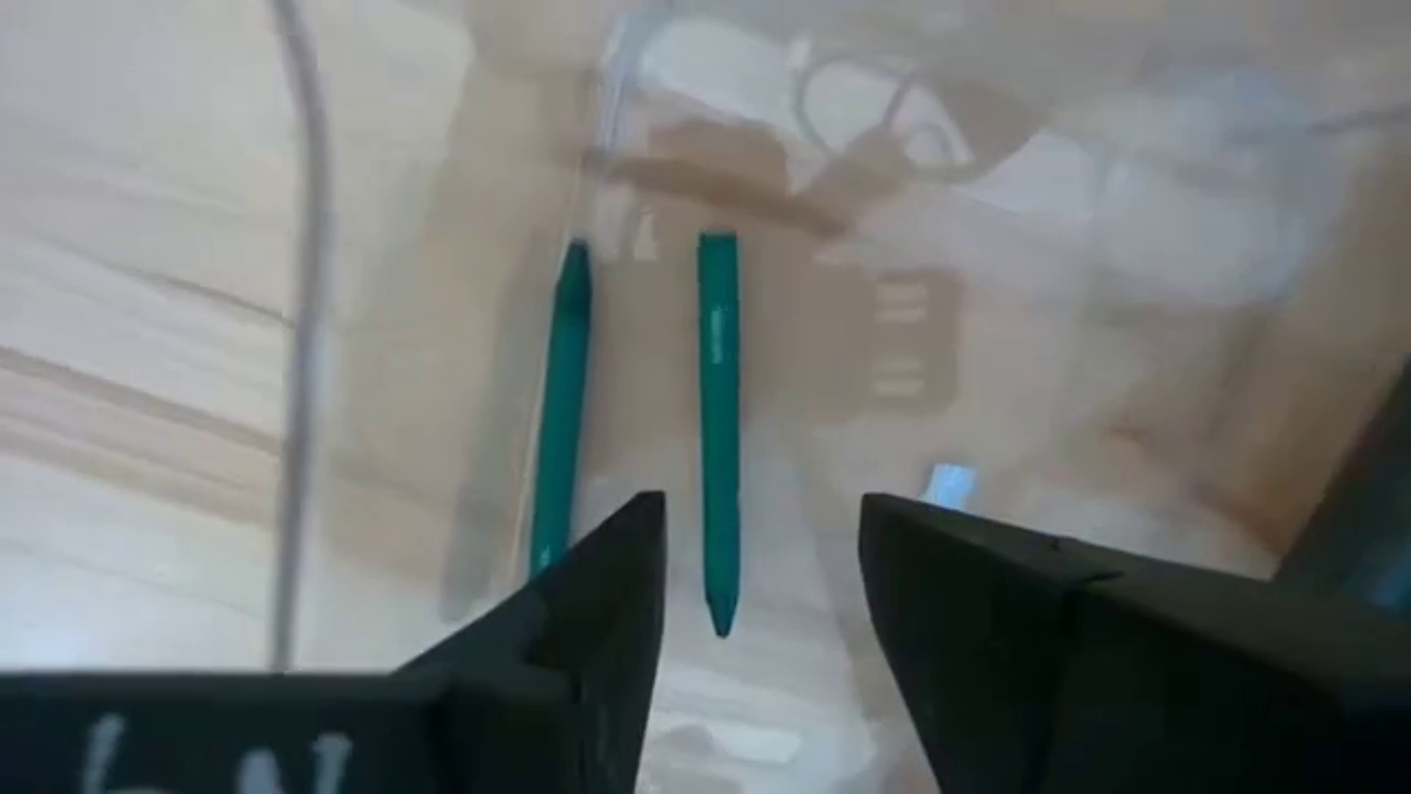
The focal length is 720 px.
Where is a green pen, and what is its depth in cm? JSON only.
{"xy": [717, 254], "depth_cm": 15.0}
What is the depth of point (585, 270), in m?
0.153
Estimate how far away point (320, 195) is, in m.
0.150
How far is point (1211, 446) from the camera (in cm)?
16.6
